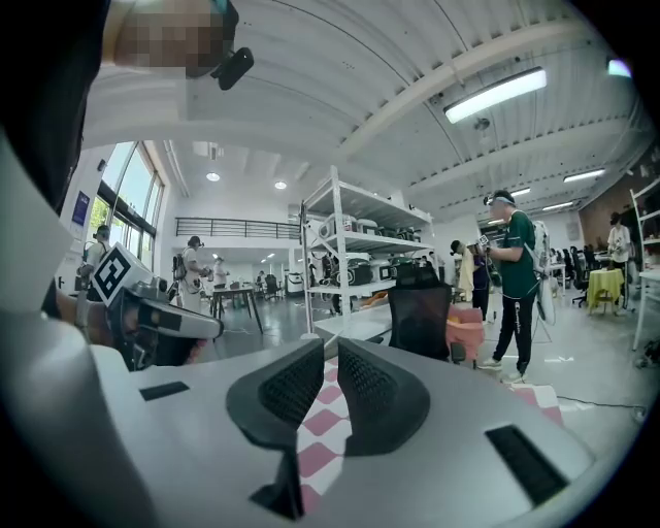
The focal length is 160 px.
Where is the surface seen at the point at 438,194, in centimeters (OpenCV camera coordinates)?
(277.2, -172.2, 326.0)

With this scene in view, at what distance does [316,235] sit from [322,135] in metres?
1.478

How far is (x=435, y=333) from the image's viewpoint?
3.273 ft

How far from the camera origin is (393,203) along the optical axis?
5.266ft

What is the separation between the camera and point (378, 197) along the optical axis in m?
1.458

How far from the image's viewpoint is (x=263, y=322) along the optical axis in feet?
10.022

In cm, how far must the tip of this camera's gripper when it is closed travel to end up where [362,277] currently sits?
136.2

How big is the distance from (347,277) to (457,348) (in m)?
0.851

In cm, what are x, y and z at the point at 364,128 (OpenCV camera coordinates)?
(43.8, -164.6, 153.2)

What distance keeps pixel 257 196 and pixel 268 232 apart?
69.52 inches

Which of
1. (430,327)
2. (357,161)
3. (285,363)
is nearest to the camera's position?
(285,363)

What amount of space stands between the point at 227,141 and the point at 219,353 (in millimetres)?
2616

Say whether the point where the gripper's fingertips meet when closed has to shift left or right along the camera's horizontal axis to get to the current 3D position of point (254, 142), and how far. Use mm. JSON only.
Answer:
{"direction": "left", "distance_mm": 860}

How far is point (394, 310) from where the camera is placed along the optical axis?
49.14 inches

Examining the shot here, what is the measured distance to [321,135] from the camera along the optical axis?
1.730m

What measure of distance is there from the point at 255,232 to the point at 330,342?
640.3cm

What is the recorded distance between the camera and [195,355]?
169mm

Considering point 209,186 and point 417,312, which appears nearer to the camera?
point 417,312

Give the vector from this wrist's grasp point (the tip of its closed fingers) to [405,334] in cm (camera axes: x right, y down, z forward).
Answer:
(64.5, 54.5, 104.0)

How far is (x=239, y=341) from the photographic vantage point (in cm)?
204.0

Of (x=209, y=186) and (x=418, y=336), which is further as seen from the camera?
(x=209, y=186)

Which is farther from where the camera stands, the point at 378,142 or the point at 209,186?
the point at 209,186

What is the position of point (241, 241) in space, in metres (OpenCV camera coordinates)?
(-3.636, -0.870, 5.985)

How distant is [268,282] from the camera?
5.811m

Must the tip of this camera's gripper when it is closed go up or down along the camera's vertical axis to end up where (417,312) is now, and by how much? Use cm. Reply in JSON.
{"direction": "down", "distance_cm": 35.4}

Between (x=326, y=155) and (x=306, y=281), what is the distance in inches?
66.42

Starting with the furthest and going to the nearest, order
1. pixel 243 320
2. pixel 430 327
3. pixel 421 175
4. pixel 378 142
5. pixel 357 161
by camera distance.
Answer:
pixel 243 320 → pixel 421 175 → pixel 357 161 → pixel 378 142 → pixel 430 327
